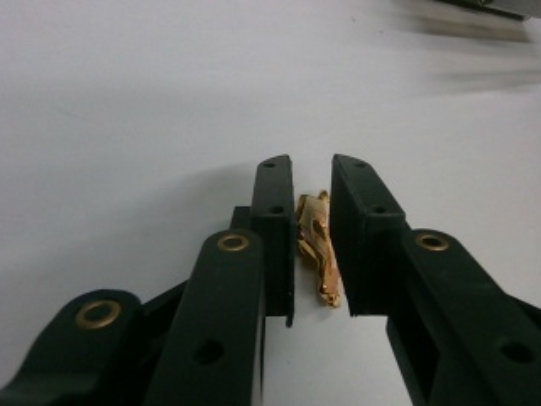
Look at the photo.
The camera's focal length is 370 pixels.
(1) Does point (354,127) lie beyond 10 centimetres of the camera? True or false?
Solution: true
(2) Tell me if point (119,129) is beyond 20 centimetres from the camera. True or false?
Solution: false
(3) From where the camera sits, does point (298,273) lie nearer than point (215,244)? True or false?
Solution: false
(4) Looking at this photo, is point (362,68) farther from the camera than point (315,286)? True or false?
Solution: true
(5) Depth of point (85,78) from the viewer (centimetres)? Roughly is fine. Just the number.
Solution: 10
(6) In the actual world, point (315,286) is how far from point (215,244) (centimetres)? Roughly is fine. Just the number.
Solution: 5
